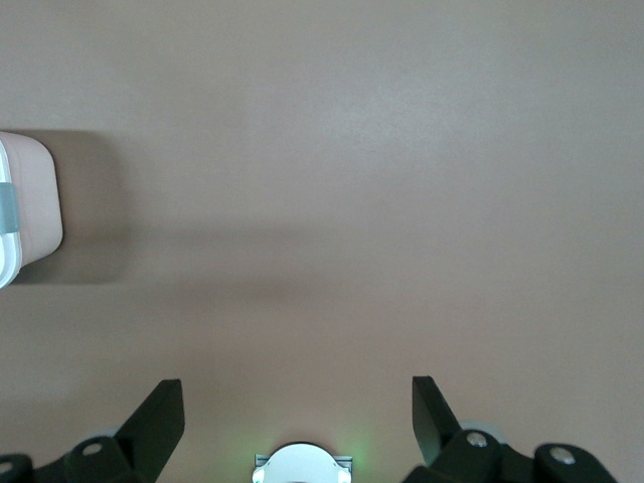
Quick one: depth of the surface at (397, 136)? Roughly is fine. approximately 63 centimeters
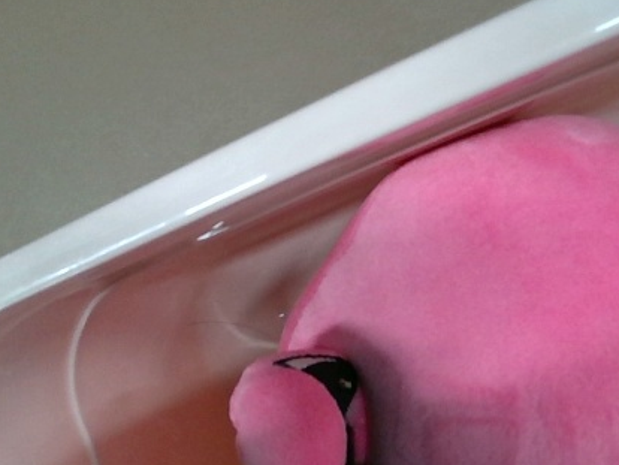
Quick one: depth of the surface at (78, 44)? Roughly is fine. approximately 29 centimeters
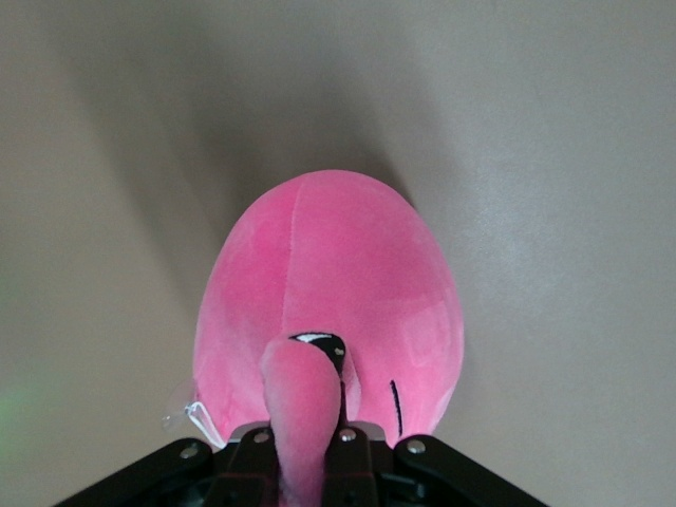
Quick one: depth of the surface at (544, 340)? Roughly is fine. approximately 31 centimeters
